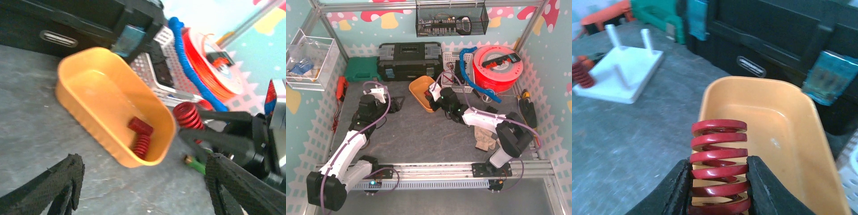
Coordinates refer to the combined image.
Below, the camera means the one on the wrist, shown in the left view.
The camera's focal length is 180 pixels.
farther one between the orange bin located at 76,76 and the spring located at 187,115 - The orange bin
longest extent of the orange bin located at 76,76 - 25 centimeters
